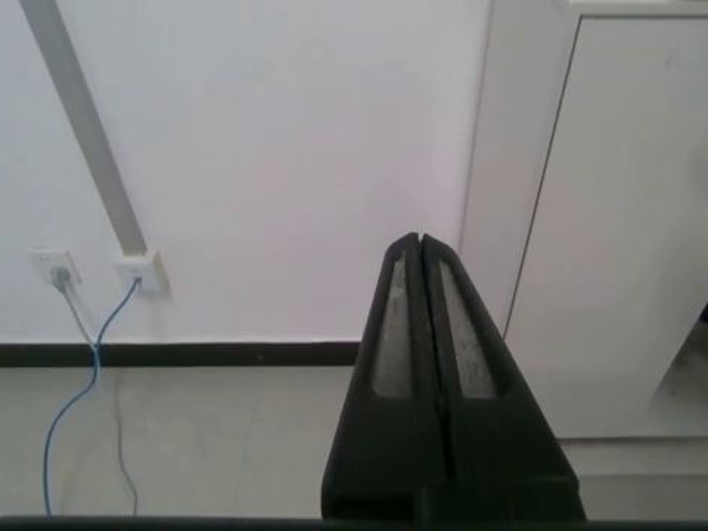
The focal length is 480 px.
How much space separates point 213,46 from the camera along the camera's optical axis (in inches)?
23.46

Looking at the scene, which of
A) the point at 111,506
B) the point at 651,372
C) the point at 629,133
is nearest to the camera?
the point at 629,133

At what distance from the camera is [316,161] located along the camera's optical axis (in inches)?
26.83

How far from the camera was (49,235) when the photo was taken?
75.9cm

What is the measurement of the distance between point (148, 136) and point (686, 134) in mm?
623

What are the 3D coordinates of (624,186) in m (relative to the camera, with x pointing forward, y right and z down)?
(0.422, 0.244, -0.071)

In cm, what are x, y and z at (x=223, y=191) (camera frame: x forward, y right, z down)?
(71.1, -18.9, -10.8)

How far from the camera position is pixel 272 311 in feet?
2.791

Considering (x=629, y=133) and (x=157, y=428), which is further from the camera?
(x=157, y=428)

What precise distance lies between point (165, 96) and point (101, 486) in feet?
2.002

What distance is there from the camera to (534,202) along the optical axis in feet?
1.420

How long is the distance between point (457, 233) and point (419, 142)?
16.5 centimetres

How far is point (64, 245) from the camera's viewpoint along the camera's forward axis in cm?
77.2

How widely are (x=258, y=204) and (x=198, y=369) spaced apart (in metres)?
0.387

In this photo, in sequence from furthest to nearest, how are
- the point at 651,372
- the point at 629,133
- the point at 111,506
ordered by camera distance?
1. the point at 111,506
2. the point at 651,372
3. the point at 629,133

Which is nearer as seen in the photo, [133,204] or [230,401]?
[133,204]

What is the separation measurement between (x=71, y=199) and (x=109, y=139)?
12.5cm

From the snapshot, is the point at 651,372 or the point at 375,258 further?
the point at 375,258

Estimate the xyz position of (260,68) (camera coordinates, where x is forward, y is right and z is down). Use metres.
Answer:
(0.610, -0.116, -0.246)

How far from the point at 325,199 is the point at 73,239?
0.398 meters

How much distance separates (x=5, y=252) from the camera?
781 mm

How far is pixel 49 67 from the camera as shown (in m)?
0.599

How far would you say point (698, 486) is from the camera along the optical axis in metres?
0.761
